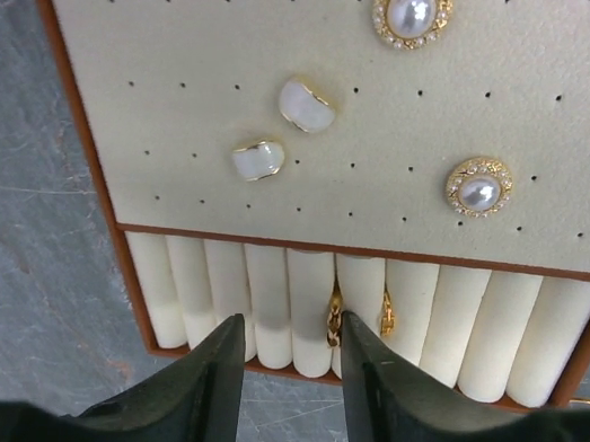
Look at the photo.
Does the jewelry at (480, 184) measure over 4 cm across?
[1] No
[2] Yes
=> [1]
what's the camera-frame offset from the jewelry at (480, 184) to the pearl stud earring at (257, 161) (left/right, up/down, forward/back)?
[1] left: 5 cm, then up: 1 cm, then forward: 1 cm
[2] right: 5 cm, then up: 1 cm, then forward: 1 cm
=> [1]
